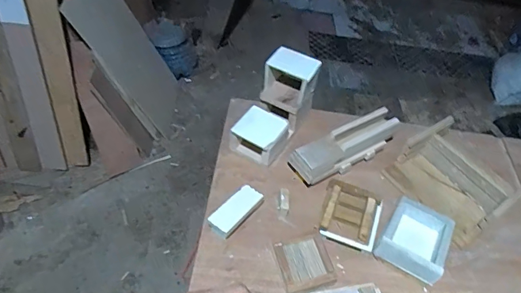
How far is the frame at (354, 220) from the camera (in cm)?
86.7
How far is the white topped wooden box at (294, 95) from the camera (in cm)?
98.7
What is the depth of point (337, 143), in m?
0.932
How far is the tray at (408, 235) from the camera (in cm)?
84.4
